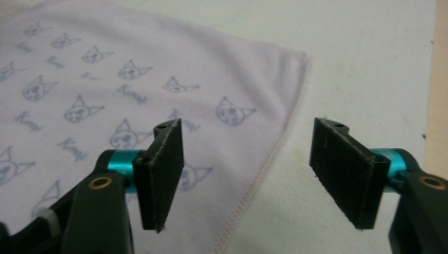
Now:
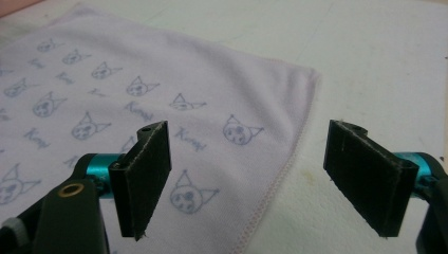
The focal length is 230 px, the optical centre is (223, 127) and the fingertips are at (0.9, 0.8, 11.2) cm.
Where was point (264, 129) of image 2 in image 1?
[256, 110]
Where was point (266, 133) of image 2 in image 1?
[258, 114]
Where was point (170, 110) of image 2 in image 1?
[163, 93]
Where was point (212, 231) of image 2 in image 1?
[207, 206]
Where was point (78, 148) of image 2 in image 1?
[72, 131]
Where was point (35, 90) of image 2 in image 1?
[24, 74]
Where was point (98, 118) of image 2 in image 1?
[91, 101]
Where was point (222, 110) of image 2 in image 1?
[215, 92]
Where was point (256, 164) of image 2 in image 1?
[248, 143]
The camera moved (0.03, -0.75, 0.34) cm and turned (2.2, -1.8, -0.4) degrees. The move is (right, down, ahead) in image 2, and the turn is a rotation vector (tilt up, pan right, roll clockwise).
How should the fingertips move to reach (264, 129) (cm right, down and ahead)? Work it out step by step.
In image 1: (256, 110)
Lens distortion: small
Corrected for the turn = (256, 110) rotated by (-2.2, 1.8, 0.4) degrees = (263, 119)
Parallax in y = 119 - 129 = -10 px
Pixels from centre = 119 - 127 = -8 px
Depth = (focal length × move down - pixels from centre × move ahead) / parallax = (230 × (-0.75) - (-8) × 0.34) / (-10) = (-172.5 - (-2.72)) / (-10) = -169.78 / (-10) = 17.0 cm
Right of the camera = (x - centre x) × depth / focal length = (264 - 223) × 17.0 / 230 = 3.0 cm
Down from the camera = (y - centre y) × depth / focal length = (129 - 127) × 17.0 / 230 = 0.1 cm
From the fingertips = (right, down, depth) - fingertips = (3.0, 0.1, 17.0) - (0.9, 0.8, 11.2) = (2.1, -0.7, 5.8) cm
Between the fingers? no
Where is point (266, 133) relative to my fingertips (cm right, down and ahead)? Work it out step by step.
In image 1: (258, 114)
Lens distortion: small
Corrected for the turn = (258, 114) rotated by (-2.2, 1.8, 0.4) degrees = (265, 123)
Parallax in y = 123 - 133 = -10 px
Pixels from centre = 123 - 127 = -4 px
Depth = (focal length × move down - pixels from centre × move ahead) / parallax = (230 × (-0.75) - (-4) × 0.34) / (-10) = (-172.5 - (-1.36)) / (-10) = -171.14 / (-10) = 17.1 cm
Right of the camera = (x - centre x) × depth / focal length = (266 - 223) × 17.1 / 230 = 3.2 cm
Down from the camera = (y - centre y) × depth / focal length = (133 - 127) × 17.1 / 230 = 0.4 cm
From the fingertips = (right, down, depth) - fingertips = (3.2, 0.4, 17.1) - (0.9, 0.8, 11.2) = (2.3, -0.4, 5.9) cm
Between the fingers? no
